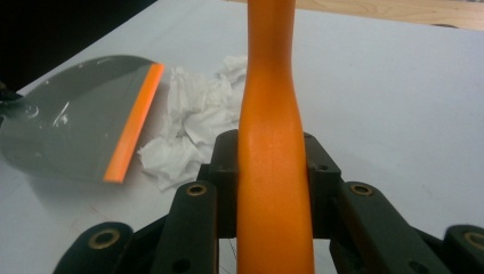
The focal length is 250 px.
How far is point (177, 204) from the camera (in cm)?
6.5
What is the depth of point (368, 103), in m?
0.249
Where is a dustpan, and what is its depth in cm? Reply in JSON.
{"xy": [73, 125], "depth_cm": 33.8}
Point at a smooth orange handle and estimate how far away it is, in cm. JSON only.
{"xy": [274, 232], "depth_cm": 6.9}
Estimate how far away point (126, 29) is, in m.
0.507
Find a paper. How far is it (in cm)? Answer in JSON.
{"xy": [203, 103], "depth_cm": 26.4}
